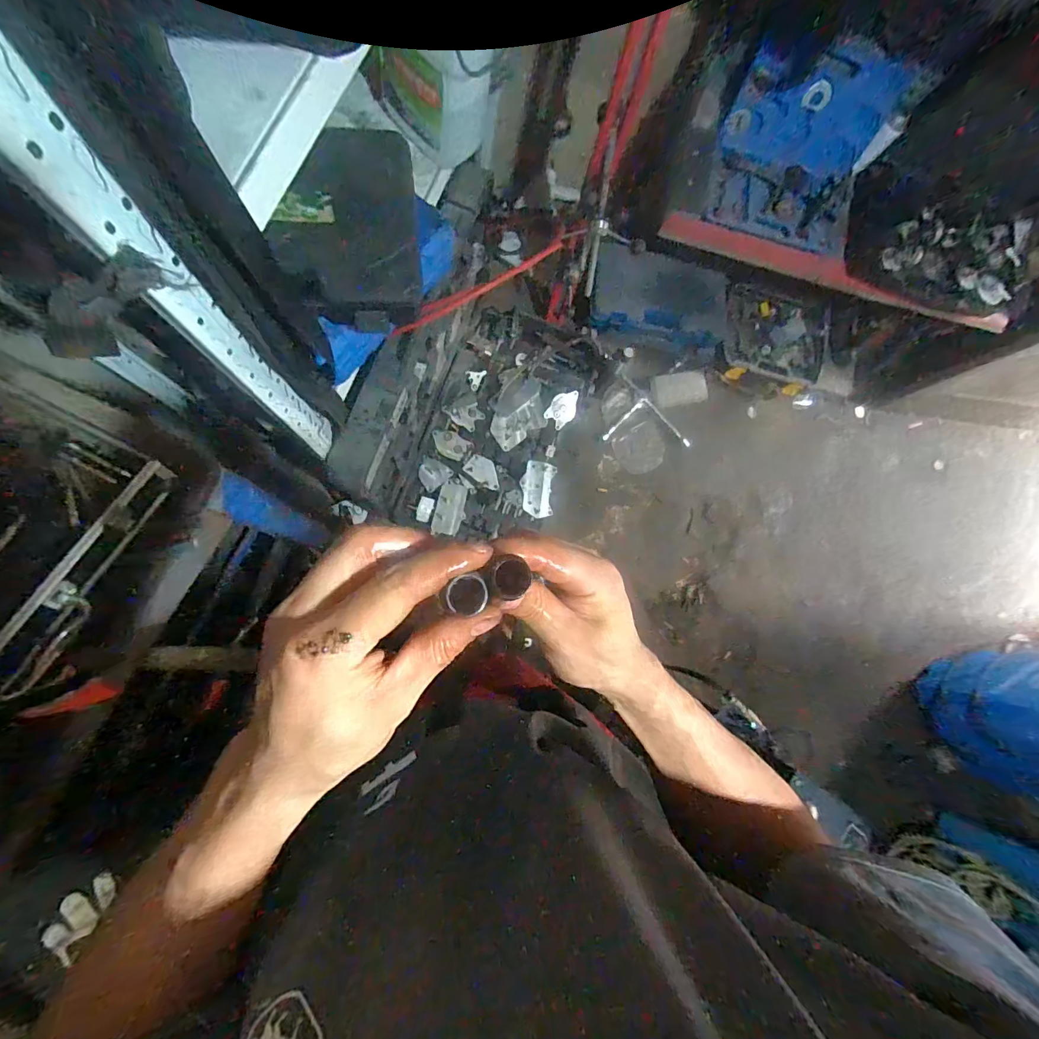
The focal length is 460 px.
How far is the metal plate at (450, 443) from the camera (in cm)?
137.2
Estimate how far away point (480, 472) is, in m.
1.370
